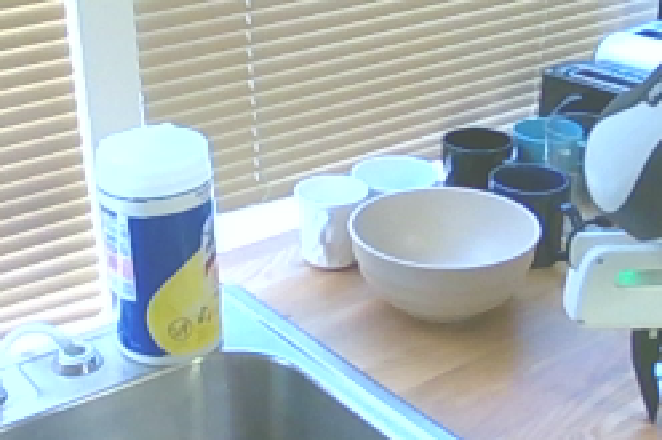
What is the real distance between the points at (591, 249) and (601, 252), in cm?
0.8
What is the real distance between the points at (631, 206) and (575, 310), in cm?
18.7
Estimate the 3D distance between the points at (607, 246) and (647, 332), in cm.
8.9
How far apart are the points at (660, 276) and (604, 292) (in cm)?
4.5
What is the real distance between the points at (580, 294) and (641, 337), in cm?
7.0
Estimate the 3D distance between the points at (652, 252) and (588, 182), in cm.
14.9
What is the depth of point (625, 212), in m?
0.691
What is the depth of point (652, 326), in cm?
85.6
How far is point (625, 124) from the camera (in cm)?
68.3
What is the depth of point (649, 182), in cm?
66.7
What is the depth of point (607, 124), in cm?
70.4
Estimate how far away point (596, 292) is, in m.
0.844
